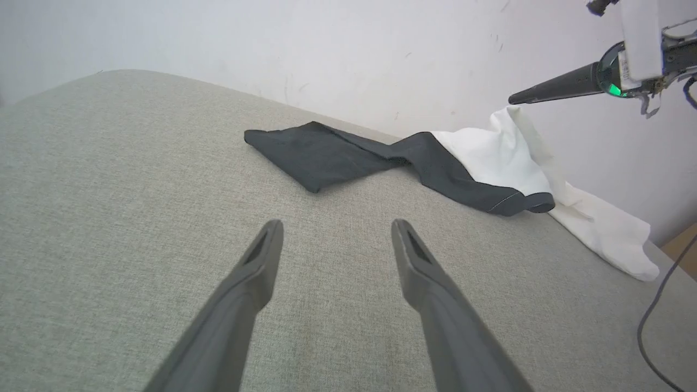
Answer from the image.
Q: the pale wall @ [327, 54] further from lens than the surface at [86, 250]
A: Yes.
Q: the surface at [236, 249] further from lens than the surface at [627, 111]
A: No.
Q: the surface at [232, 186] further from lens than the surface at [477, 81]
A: No.
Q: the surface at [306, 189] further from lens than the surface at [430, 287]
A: Yes.
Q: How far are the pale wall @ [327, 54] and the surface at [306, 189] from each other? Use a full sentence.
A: The 3D distance between the pale wall @ [327, 54] and the surface at [306, 189] comes to 412 mm.
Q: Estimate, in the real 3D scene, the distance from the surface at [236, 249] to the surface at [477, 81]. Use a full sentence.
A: As the crow flies, the surface at [236, 249] to the surface at [477, 81] is 607 mm.
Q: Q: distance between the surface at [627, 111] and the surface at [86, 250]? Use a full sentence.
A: Between the surface at [627, 111] and the surface at [86, 250], the distance is 991 mm.
